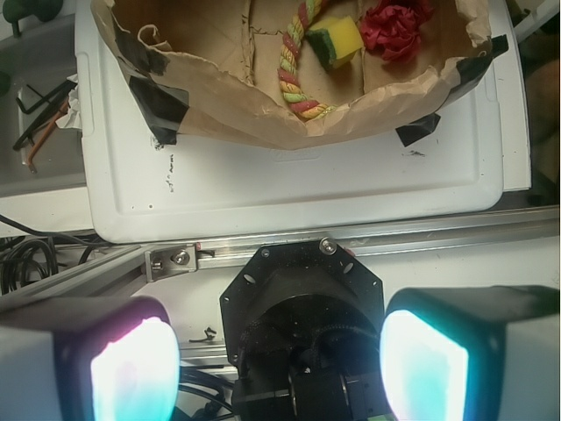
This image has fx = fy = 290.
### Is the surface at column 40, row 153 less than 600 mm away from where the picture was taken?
yes

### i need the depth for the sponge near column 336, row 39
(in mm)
approx. 225 mm

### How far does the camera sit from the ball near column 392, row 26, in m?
approx. 0.237 m

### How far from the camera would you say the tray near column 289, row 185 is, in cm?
approx. 28.2 cm

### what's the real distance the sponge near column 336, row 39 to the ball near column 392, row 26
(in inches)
approx. 2.3 in

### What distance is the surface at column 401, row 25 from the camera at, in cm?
approx. 23.0 cm

